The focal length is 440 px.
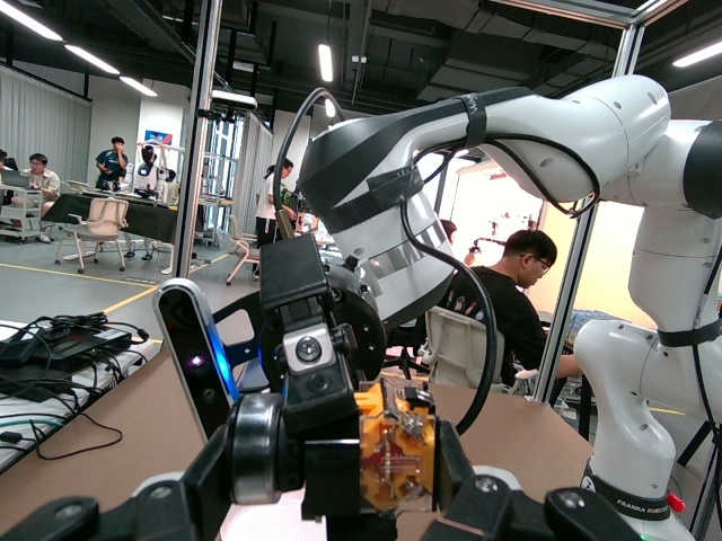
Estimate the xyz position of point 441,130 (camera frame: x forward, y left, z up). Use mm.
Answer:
(422, -74, 141)

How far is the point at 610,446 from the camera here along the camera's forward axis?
71.7 cm

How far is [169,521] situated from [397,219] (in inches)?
13.26

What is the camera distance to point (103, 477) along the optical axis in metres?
0.721

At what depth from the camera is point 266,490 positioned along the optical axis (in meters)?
0.132

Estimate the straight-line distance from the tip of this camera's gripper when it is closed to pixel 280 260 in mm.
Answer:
90

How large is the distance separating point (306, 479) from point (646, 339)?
717 millimetres

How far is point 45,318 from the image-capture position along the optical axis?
3.730ft

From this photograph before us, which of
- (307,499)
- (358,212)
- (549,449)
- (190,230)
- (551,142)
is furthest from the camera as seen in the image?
(190,230)

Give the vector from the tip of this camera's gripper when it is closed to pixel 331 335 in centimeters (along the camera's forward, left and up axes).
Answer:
(0.1, 0.2, 4.0)

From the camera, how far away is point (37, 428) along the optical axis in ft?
2.678

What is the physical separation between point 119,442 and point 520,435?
37.32 inches

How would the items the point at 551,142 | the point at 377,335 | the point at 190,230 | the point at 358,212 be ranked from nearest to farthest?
1. the point at 377,335
2. the point at 358,212
3. the point at 551,142
4. the point at 190,230

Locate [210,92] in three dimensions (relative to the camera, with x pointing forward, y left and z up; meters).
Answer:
(1.169, 0.415, 0.492)

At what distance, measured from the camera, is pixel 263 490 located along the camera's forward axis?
0.132m

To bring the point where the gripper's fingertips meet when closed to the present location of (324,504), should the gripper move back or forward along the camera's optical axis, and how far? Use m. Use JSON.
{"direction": "back", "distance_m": 0.030}

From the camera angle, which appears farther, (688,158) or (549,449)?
(549,449)

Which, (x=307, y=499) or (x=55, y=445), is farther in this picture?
(x=55, y=445)

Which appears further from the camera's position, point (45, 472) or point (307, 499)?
point (45, 472)

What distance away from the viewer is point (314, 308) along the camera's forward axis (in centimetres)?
17.7

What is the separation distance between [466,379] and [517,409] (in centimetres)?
75.3

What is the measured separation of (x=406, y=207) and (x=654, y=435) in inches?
23.68

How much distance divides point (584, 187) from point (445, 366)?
5.833 feet

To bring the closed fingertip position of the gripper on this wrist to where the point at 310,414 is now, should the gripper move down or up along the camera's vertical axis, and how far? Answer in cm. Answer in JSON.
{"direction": "up", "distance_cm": 1.9}

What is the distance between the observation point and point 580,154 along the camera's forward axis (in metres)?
0.456

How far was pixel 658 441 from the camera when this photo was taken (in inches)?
27.08

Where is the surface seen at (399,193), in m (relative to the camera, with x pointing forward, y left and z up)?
(0.402, -0.032, 0.076)
